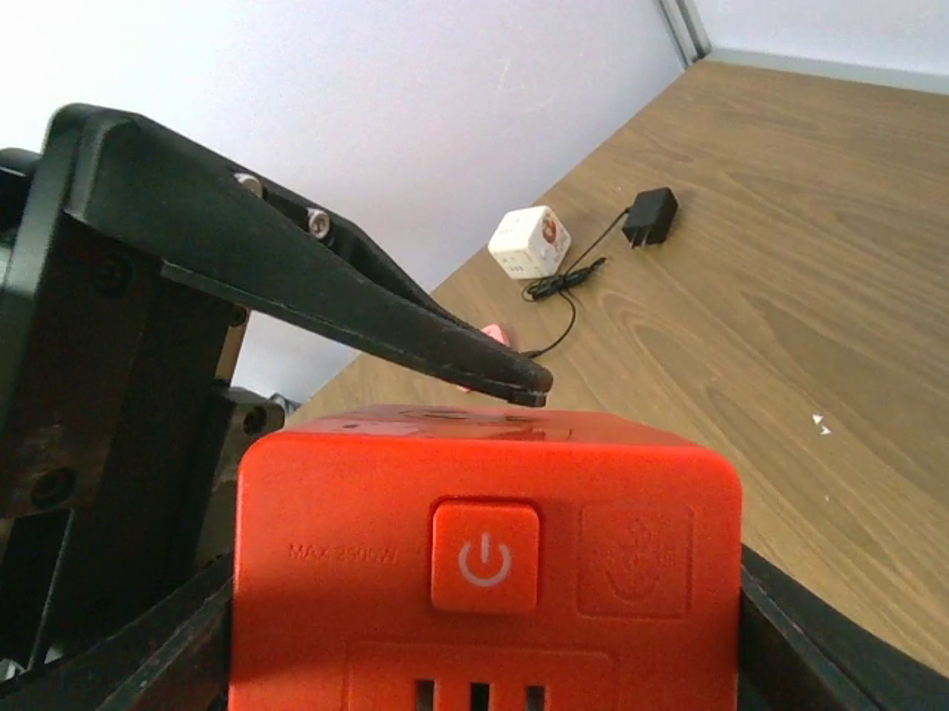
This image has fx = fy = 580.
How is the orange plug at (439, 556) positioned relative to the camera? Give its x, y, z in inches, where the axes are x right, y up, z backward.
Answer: (-0.2, -0.9, -2.6)
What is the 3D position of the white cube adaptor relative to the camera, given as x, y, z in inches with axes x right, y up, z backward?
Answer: (2.0, 4.4, -22.7)
